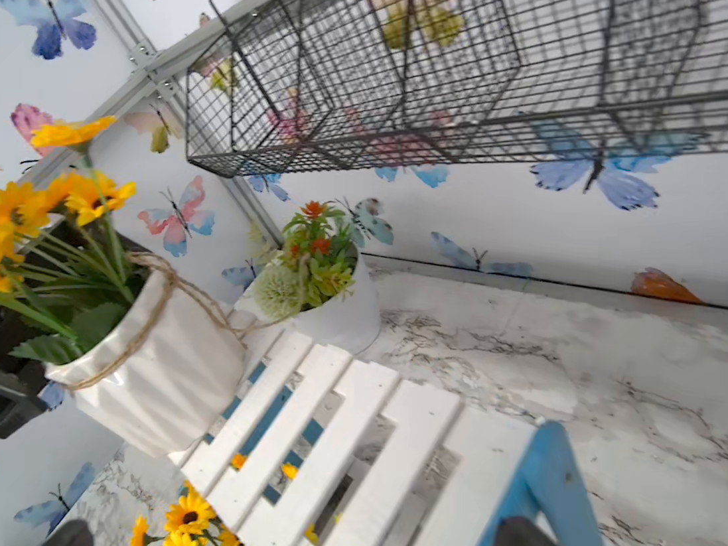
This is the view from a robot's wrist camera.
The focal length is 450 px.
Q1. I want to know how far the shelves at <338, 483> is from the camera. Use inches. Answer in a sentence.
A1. From the viewpoint of this photo, the shelves at <338, 483> is 8 inches away.

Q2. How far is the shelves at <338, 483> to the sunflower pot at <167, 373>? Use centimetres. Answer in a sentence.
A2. The distance separating the shelves at <338, 483> and the sunflower pot at <167, 373> is roughly 10 centimetres.

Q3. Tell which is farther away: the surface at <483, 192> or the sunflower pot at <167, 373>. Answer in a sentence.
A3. Comparing the surface at <483, 192> with the sunflower pot at <167, 373>, the object at greater depth is the surface at <483, 192>.

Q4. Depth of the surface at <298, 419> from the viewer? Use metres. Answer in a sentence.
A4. The depth of the surface at <298, 419> is 0.22 metres.

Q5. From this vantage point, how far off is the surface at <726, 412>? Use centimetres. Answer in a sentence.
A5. Looking through the camera, the surface at <726, 412> is about 42 centimetres away.

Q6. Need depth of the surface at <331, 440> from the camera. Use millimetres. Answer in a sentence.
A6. Measured from the camera, the surface at <331, 440> is 207 millimetres away.

